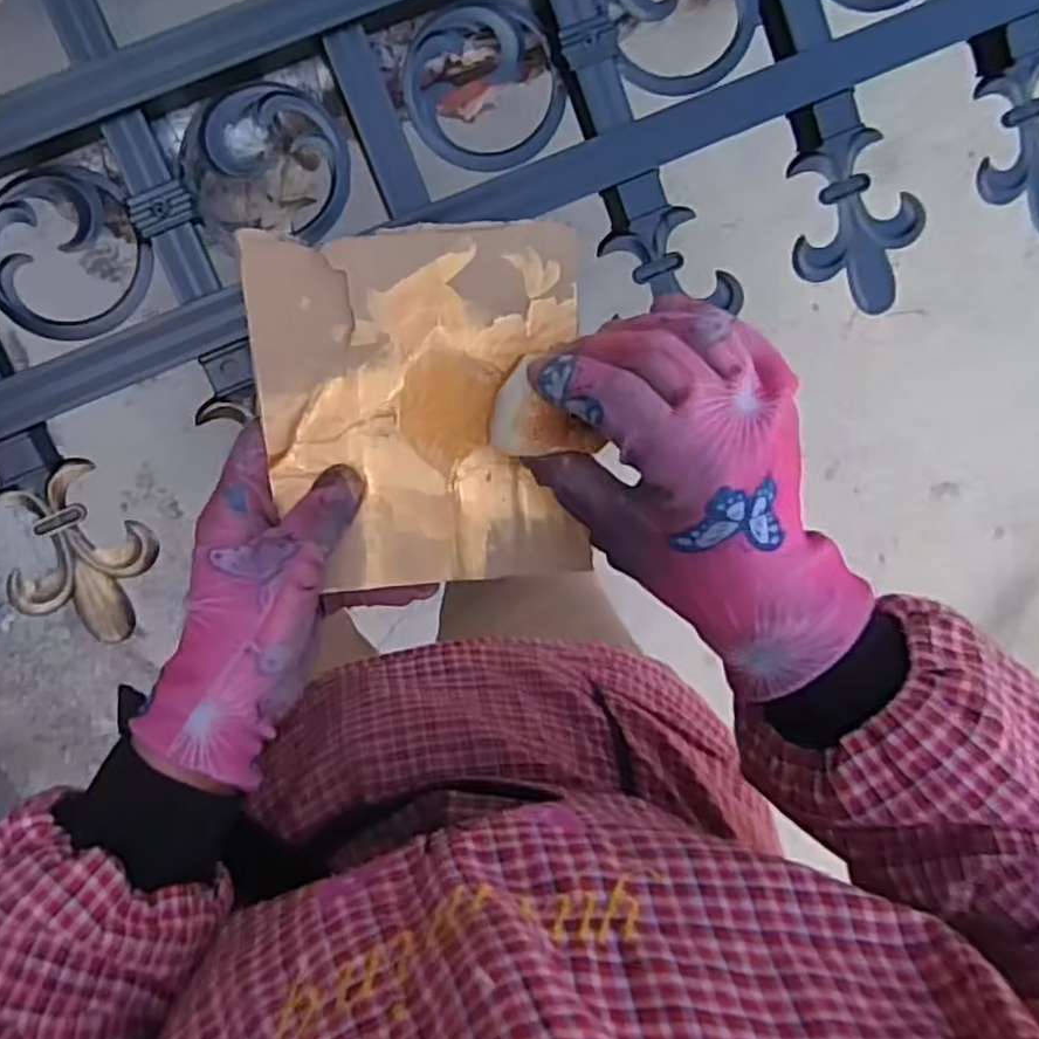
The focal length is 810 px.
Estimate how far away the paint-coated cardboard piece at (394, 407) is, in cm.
35.0
